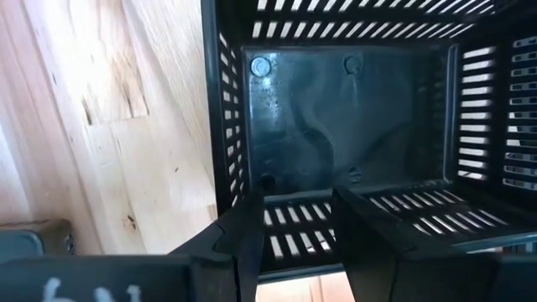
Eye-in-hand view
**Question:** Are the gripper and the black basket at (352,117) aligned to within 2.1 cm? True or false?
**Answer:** false

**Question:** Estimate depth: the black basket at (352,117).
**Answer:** 19.8 cm

